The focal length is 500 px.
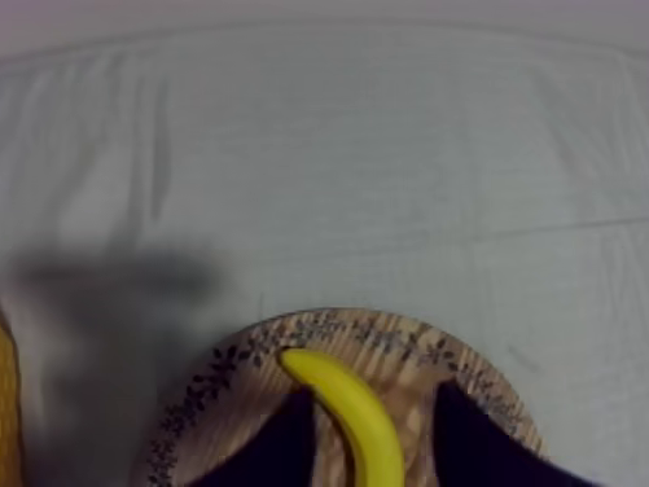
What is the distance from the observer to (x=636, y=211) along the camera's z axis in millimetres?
416

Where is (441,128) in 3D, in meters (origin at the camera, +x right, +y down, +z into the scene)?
(0.099, -0.099, 0.415)

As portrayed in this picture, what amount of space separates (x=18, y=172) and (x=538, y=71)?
49.5 centimetres

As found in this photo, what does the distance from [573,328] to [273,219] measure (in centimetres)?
26.6

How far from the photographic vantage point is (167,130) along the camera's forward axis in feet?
1.29

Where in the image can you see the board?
(228, 376)

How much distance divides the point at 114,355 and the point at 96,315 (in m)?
0.03

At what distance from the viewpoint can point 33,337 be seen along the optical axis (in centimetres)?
34.4

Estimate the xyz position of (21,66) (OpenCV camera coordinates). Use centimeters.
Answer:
(-27.5, -15.7, 37.0)

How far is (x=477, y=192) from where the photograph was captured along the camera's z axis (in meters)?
0.41

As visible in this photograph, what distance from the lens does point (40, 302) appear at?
1.152 ft

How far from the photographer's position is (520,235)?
1.314ft

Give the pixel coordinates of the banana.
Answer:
[350, 407]

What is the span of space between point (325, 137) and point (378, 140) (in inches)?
1.73

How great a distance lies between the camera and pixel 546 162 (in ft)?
1.37

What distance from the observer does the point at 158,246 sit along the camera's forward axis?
14.65 inches
